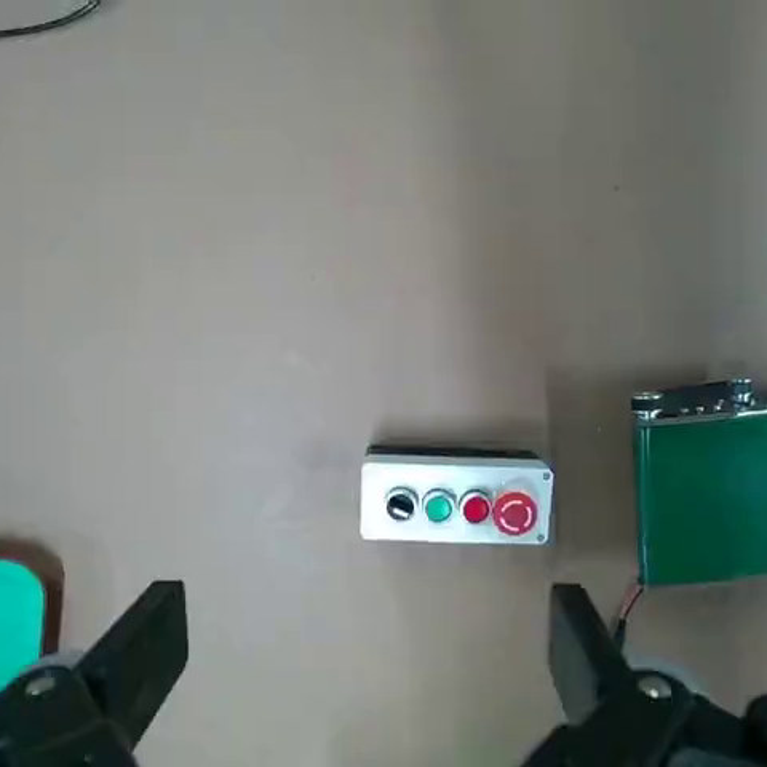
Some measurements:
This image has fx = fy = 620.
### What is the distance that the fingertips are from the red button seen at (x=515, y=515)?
39.5 cm.

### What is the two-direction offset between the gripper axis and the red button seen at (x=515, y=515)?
Right: 9.7 cm, down: 10.2 cm.

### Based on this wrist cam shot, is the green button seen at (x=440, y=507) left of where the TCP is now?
No.

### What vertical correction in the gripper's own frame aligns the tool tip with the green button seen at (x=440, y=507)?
Down: 9.9 cm.

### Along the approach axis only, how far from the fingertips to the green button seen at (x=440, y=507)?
37.8 cm.

